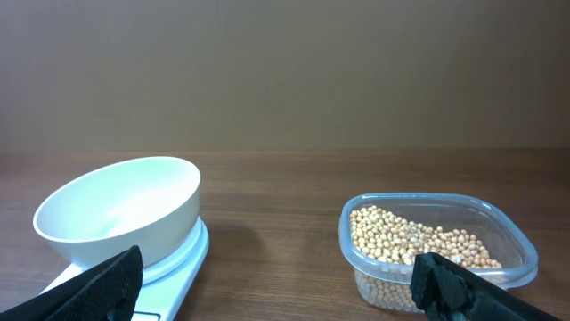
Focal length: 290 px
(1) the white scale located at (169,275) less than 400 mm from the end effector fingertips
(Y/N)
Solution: Y.
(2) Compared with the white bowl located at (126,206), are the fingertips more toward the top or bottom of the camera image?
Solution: Bottom.
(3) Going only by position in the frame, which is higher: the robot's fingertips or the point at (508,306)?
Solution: The robot's fingertips.
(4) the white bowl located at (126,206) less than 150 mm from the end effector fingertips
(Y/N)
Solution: N.
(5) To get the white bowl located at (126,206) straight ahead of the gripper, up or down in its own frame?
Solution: Down.
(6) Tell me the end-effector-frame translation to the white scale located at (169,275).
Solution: Left 121 mm; down 168 mm; forward 154 mm.
